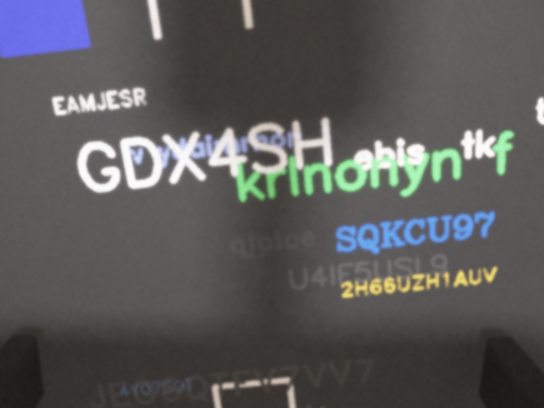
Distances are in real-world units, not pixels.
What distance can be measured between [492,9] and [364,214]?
0.051 m

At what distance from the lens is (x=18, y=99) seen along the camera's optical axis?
0.125 meters

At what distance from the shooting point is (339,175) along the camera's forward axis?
0.132 metres

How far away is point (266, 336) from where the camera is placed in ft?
0.479

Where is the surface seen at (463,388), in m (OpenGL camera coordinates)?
(0.049, -0.048, -0.152)

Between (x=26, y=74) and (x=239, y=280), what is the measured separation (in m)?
0.067

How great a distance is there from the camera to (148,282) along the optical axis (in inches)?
5.53

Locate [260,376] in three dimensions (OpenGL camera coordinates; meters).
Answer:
(-0.003, -0.044, -0.150)

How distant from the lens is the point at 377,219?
13.6 cm

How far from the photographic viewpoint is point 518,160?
13.2cm

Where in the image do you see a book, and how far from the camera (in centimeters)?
[268,179], 13.2 centimeters

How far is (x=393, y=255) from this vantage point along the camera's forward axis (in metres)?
0.139

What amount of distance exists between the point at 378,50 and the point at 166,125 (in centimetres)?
4.8

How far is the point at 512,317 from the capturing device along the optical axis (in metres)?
0.145
